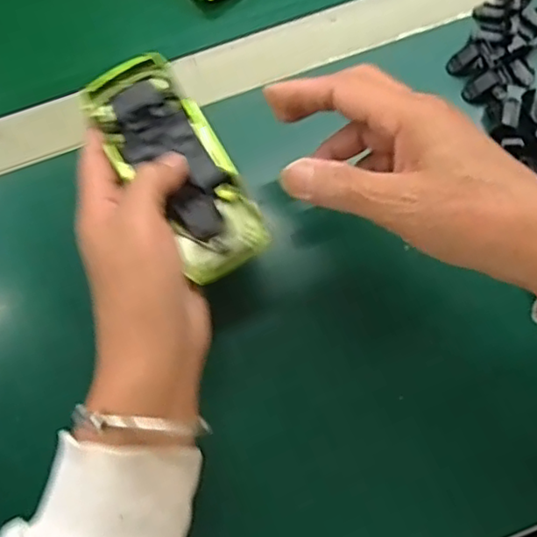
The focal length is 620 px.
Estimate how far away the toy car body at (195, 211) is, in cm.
35.2
